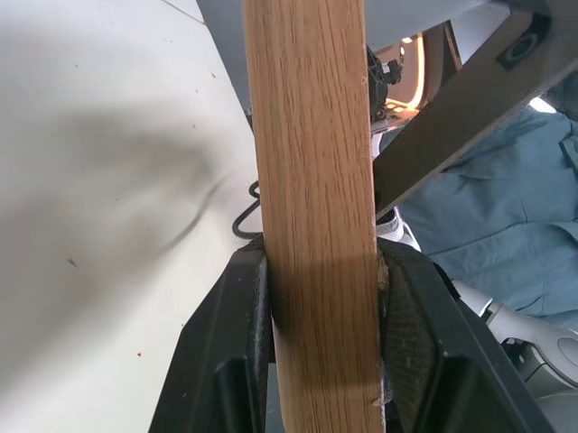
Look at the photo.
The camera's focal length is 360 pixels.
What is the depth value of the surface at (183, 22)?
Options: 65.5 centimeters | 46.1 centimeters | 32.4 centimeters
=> 46.1 centimeters
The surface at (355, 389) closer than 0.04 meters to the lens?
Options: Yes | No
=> No
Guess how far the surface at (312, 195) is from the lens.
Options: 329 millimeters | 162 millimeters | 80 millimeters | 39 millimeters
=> 80 millimeters
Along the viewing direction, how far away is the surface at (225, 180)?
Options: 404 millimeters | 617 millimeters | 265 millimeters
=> 404 millimeters
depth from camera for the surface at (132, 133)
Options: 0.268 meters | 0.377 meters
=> 0.268 meters
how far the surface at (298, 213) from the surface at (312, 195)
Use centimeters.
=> 0.5 centimeters
